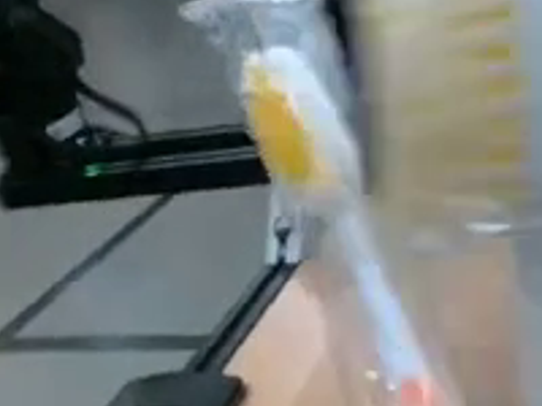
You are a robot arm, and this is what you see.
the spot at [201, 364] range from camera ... 39 cm
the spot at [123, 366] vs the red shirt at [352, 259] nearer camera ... not in the image
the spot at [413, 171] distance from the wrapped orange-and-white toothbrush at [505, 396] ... 3 cm
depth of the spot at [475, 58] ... 8 cm
